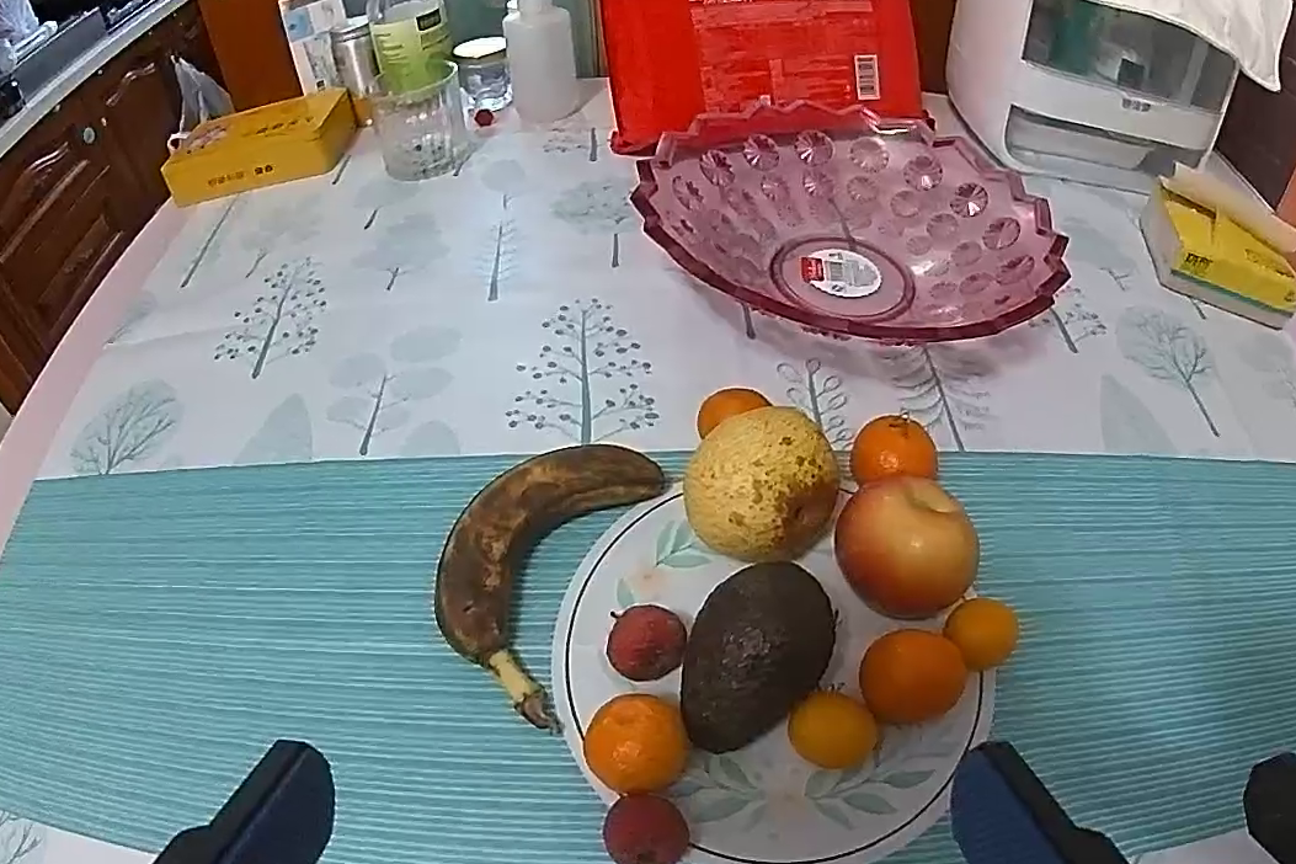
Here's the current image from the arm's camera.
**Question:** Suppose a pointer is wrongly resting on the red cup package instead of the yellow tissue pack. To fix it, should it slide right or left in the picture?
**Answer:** right

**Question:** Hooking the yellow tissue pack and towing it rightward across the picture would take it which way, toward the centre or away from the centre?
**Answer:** away from the centre

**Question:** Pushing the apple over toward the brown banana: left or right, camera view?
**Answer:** left

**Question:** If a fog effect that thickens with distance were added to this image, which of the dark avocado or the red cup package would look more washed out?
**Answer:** the red cup package

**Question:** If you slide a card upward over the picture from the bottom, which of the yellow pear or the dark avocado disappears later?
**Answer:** the yellow pear

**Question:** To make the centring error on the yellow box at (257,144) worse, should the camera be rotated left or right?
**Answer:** right

